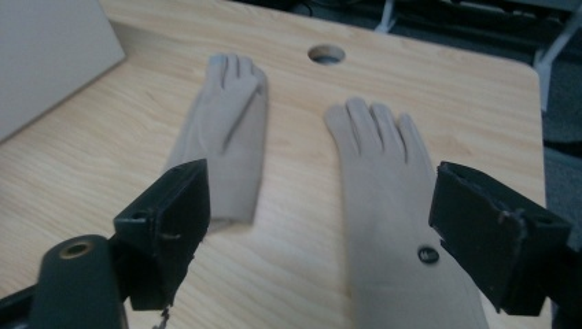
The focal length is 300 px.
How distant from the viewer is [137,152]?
29.2 centimetres

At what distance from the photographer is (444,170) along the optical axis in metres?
0.086

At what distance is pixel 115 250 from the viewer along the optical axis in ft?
0.211

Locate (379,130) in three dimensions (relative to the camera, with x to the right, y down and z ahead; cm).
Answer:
(8.5, -3.2, 28.6)

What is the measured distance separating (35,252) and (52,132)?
0.459ft

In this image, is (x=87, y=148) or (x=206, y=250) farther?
(x=87, y=148)

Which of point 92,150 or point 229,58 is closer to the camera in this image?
point 92,150

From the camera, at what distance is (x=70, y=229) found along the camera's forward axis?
242mm

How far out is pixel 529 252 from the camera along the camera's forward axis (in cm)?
6.2

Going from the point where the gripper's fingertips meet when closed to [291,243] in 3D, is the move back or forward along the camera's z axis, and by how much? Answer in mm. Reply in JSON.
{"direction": "forward", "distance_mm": 119}

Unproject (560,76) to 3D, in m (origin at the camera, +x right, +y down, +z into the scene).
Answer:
(1.225, -0.400, 1.345)

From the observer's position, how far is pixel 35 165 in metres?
0.283

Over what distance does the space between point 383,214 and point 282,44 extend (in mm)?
289

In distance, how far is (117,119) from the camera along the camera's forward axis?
322 millimetres

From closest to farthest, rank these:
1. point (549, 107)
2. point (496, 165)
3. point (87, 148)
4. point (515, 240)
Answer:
point (515, 240) → point (496, 165) → point (87, 148) → point (549, 107)

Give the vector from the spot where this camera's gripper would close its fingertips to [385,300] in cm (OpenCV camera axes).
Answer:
(5.3, 8.3, 8.2)

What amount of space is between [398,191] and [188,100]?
0.246m

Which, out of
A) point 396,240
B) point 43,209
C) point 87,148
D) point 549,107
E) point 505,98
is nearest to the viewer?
point 396,240

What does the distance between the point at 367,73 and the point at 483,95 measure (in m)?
0.134

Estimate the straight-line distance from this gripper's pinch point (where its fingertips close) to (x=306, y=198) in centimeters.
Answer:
14.6

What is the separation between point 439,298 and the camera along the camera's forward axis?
195 millimetres

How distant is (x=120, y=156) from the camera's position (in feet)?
0.948

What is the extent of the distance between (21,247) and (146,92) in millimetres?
195

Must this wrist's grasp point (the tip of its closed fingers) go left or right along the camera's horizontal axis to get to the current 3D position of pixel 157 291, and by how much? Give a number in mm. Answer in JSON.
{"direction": "left", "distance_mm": 39}

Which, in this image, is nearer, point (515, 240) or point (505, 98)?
point (515, 240)

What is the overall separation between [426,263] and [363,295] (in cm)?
5.0

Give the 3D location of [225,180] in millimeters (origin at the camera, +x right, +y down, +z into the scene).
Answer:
(-55, 14, 254)
